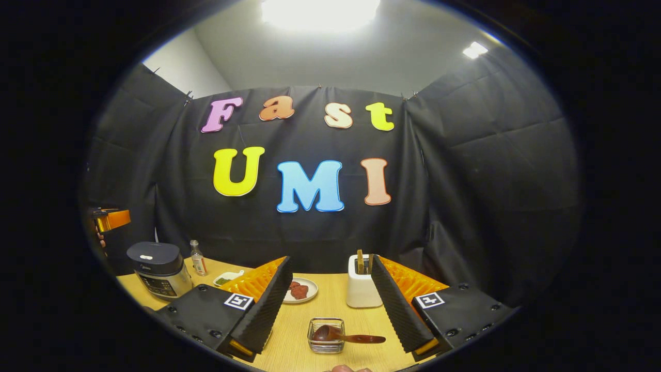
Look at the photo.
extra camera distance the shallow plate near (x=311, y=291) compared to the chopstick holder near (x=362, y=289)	12.7 cm.
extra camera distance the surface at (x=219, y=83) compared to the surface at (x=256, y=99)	59.2 cm.
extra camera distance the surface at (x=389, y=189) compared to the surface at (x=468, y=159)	28.5 cm.
